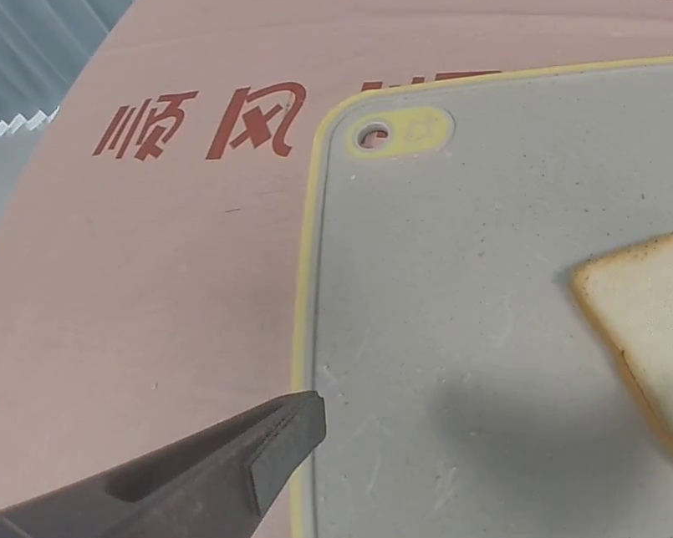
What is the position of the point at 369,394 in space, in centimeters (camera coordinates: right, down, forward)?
(0.9, 4.0, 14.2)

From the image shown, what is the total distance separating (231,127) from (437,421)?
169 mm

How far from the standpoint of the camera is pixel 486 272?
14.0cm

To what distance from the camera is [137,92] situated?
0.895ft

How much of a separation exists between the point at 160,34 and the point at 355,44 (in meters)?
0.169

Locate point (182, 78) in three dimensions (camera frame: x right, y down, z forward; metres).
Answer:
(-0.099, -0.109, 0.260)

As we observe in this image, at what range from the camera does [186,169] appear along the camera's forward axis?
0.726 ft

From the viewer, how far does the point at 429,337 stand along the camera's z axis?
0.461 feet

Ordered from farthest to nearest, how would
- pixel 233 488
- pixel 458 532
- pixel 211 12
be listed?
1. pixel 211 12
2. pixel 458 532
3. pixel 233 488

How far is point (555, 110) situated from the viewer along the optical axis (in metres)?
0.152

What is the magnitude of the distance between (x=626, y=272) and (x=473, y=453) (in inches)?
2.79

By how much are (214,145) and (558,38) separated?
0.578 ft

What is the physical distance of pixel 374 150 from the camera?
178 mm

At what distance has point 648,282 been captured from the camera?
106 millimetres

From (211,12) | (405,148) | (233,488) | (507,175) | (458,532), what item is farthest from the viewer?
(211,12)

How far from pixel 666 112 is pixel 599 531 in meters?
0.156

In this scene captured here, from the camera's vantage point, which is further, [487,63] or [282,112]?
[282,112]

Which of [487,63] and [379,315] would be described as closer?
[379,315]

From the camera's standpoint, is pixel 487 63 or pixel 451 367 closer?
pixel 451 367

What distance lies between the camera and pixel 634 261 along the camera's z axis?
0.362 feet

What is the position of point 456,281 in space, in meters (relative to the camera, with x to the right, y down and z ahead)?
(0.039, 0.005, 0.143)

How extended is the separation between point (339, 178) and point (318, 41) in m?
0.100

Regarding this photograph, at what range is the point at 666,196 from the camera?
0.397 ft
